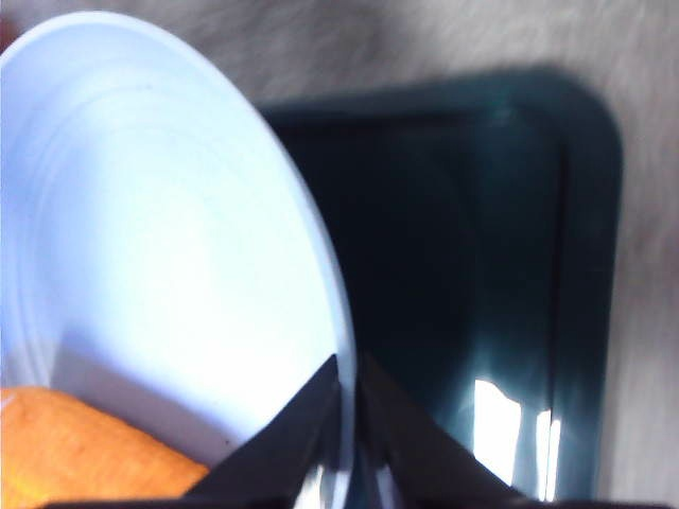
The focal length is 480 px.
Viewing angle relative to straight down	32°
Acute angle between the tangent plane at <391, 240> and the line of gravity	90°
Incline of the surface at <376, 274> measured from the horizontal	0°
